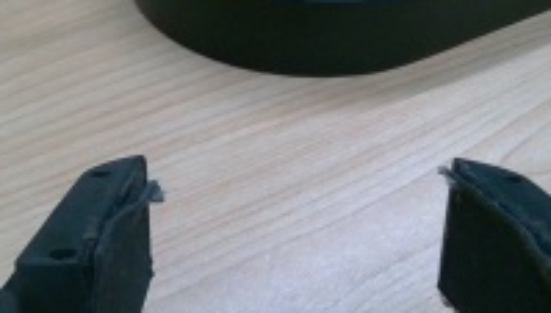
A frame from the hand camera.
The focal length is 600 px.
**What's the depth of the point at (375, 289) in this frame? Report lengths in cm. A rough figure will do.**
15 cm

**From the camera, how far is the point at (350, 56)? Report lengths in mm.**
206 mm

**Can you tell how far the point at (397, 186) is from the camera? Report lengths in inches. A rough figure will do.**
7 in

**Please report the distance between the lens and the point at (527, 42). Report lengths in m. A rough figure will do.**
0.23 m

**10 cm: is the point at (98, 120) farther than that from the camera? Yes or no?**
Yes

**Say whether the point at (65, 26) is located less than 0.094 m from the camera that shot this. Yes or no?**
No

